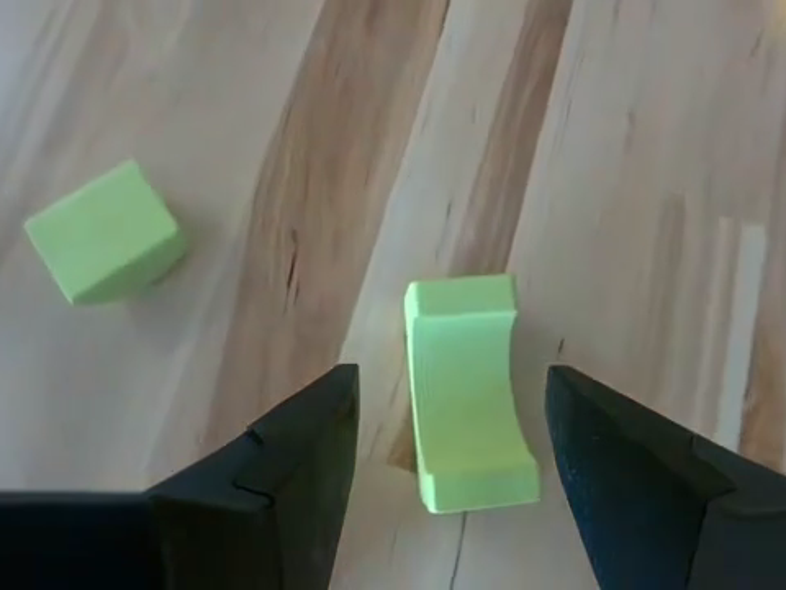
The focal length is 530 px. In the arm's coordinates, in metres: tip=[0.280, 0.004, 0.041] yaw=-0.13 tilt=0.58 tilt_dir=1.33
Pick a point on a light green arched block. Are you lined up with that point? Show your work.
Light green arched block: at (462, 394)
Going straight down, the gripper lands at: (441, 400)
Offset right in the image ≈ 0.006 m
Offset up in the image ≈ 0.002 m
Image right, in the arm's axes = (cos(yaw), sin(yaw)) = (cos(-0.13), sin(-0.13)) = (0.992, -0.130)
Image up, in the arm's axes = (-sin(yaw), cos(yaw)) = (0.130, 0.992)
Move = offset right * image right + offset up * image up = 0.006 * (0.992, -0.130) + 0.002 * (0.130, 0.992) = (0.006, 0.001) m
Target = tip + move = (0.280, 0.004) + (0.006, 0.001) = (0.286, 0.005) m
Length of the move = sqrt(0.006^2 + 0.001^2) = 0.006 m
Lined up (within 0.02 m)? 0.006 < 0.02, so yes
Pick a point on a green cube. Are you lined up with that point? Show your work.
Green cube: at (103, 233)
Going straight down, the gripper lands at: (441, 400)
Offset right in the image ≈ -0.097 m
Offset up in the image ≈ 0.048 m
Image right, in the arm's axes = (cos(yaw), sin(yaw)) = (cos(-0.13), sin(-0.13)) = (0.992, -0.130)
Image up, in the arm's axes = (-sin(yaw), cos(yaw)) = (0.130, 0.992)
Move = offset right * image right + offset up * image up = -0.097 * (0.992, -0.130) + 0.048 * (0.130, 0.992) = (-0.090, 0.060) m
Target = tip + move = (0.280, 0.004) + (-0.090, 0.060) = (0.190, 0.064) m
Length of the move = sqrt((-0.090)^2 + 0.060^2) = 0.108 m
Lined up (within 0.02 m)? 0.108 >= 0.02, so no
